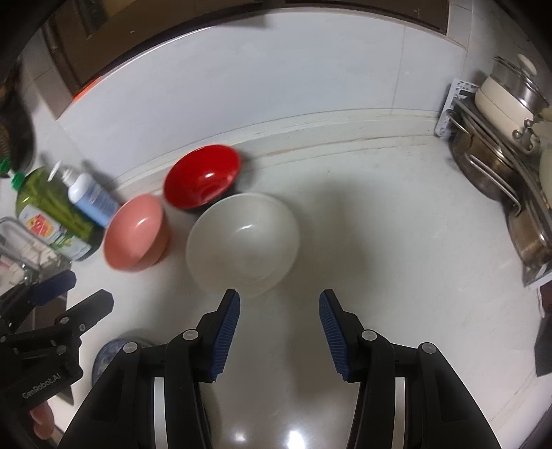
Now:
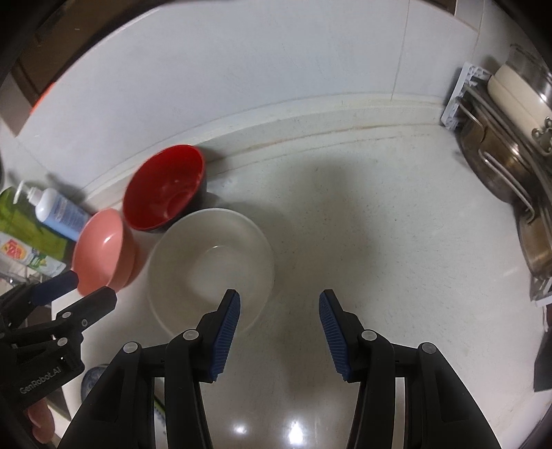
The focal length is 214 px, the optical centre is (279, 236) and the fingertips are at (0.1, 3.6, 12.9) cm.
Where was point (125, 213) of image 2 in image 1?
[165, 197]
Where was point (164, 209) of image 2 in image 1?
[199, 197]
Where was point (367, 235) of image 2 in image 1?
[370, 236]
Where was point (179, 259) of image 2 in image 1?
[215, 236]
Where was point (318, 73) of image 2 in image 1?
[331, 92]
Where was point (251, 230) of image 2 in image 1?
[280, 210]
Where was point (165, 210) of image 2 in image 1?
[200, 198]
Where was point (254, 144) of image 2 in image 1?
[277, 149]
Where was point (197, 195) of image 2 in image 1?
[231, 187]
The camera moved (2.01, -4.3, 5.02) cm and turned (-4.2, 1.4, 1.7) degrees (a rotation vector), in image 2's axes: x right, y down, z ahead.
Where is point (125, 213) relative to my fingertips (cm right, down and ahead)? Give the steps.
In image 1: (165, 197)
Lens distortion: too large to triangulate
Depth by eye ≈ 20.8 cm
Right of the camera ≈ -18.5 cm
Down from the camera ≈ -2.7 cm
From the fingertips = (right, down, depth) - fingertips = (-18.5, -2.7, 20.8) - (0.1, 3.6, 12.9) = (-18.6, -6.3, 7.9) cm
Would closing now pinch that exact spot? no
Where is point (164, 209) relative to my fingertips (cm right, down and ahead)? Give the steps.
In image 1: (199, 197)
Lens distortion: too large to triangulate
Depth by eye ≈ 26.2 cm
Right of the camera ≈ -15.8 cm
Down from the camera ≈ -3.6 cm
From the fingertips = (right, down, depth) - fingertips = (-15.8, -3.6, 26.2) - (0.1, 3.6, 12.9) = (-15.9, -7.2, 13.3) cm
Would closing now pinch that exact spot? no
